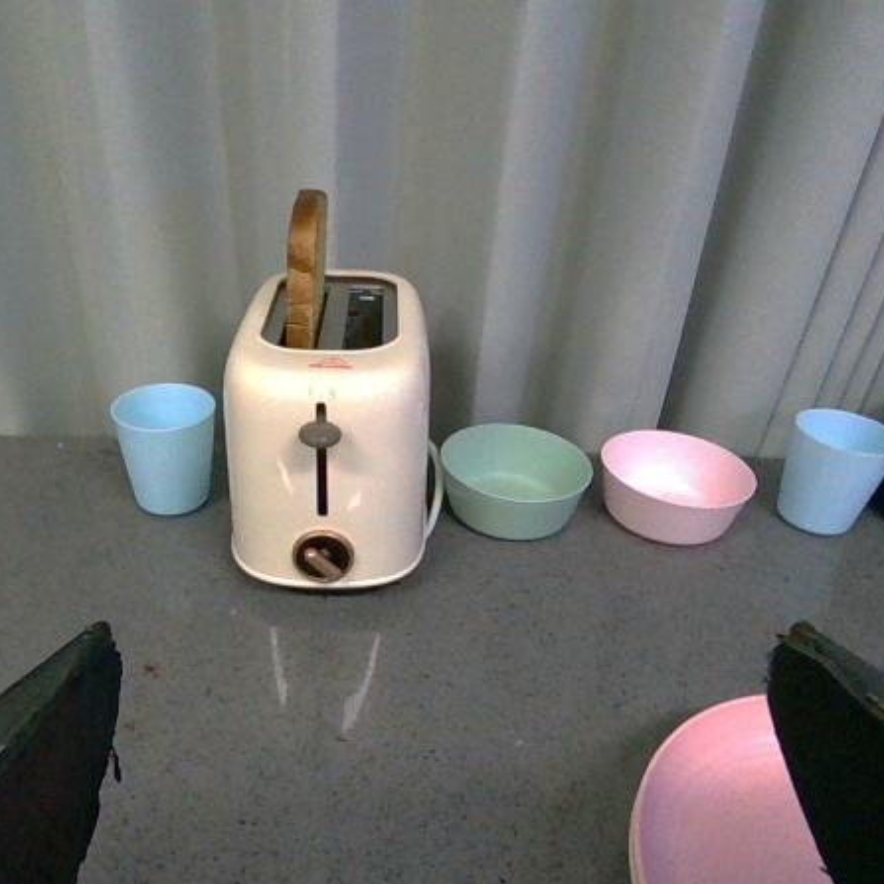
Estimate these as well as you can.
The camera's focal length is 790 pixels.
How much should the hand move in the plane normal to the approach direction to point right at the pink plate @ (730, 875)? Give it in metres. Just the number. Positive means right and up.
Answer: (0.160, -0.272)
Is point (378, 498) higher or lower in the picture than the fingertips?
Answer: higher
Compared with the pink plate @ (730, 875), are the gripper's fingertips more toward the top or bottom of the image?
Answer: top
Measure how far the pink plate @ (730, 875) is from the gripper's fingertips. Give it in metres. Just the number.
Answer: 0.350
